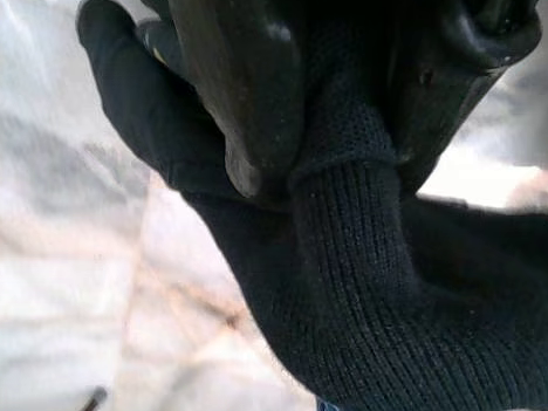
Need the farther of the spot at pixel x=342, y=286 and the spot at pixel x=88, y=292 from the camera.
The spot at pixel x=88, y=292.
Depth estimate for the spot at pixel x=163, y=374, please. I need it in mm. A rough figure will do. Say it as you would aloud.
One thousand seventeen millimetres.
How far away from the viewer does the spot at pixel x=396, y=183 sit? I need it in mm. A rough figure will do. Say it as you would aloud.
Sixty-four millimetres.
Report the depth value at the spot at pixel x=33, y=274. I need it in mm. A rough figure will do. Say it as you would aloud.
Eight hundred forty-six millimetres.
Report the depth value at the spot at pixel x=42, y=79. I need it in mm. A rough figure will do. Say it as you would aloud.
Seven hundred seventeen millimetres.
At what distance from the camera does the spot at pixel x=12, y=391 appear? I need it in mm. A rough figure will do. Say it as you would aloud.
Nine hundred thirty millimetres.
